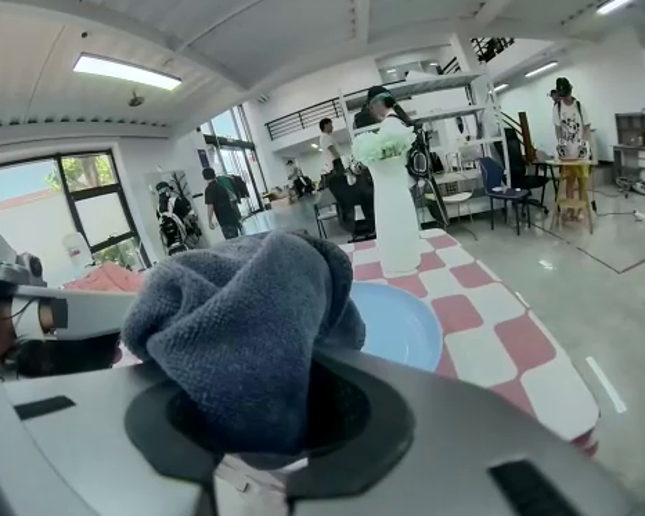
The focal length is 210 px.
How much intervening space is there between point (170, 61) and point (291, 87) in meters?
5.40

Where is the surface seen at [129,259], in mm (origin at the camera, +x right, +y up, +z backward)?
(-3114, -85, -2525)

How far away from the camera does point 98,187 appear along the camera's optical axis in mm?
1947

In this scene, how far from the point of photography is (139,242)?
2709 mm

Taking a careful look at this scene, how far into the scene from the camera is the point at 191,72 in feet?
5.80

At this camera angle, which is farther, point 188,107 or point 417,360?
point 188,107

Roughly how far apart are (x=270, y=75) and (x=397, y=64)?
5579 mm

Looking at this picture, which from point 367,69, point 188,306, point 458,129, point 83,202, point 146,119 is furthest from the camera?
point 367,69

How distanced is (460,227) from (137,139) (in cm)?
506.9

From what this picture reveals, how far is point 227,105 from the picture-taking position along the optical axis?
2.70 metres

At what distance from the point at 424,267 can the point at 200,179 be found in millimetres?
4785

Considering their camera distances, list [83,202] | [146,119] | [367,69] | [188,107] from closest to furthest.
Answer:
1. [83,202]
2. [146,119]
3. [188,107]
4. [367,69]

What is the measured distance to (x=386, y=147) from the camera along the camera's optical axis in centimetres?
35.0

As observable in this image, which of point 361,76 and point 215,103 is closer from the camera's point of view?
point 215,103

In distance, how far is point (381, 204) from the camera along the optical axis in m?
0.43

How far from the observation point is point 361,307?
359 millimetres

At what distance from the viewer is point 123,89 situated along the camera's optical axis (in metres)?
1.35

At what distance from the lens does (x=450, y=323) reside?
296mm

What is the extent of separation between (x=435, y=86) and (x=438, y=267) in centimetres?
306.7

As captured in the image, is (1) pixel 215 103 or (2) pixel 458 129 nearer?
(1) pixel 215 103

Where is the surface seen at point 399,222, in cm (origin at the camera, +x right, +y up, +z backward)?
(15.7, 7.1, -42.1)

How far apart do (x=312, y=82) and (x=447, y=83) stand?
514.8 cm

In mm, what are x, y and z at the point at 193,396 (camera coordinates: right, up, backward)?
(-42, -49, -56)
